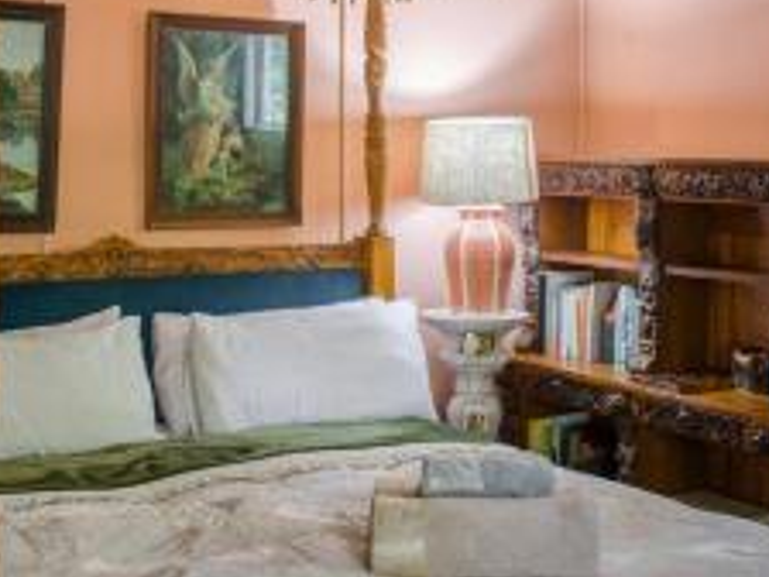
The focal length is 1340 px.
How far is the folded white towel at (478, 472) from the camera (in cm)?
272.7
